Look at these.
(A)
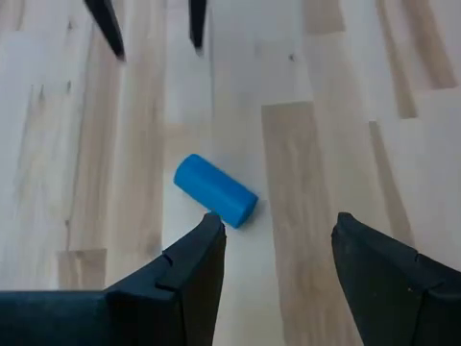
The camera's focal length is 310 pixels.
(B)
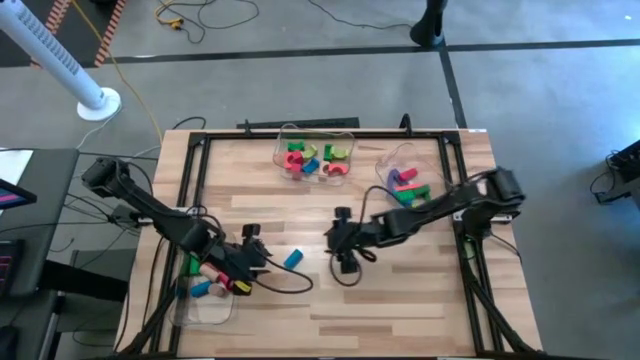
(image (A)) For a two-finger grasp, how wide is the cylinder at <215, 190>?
2.9 cm
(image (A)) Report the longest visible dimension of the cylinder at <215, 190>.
6.5 cm
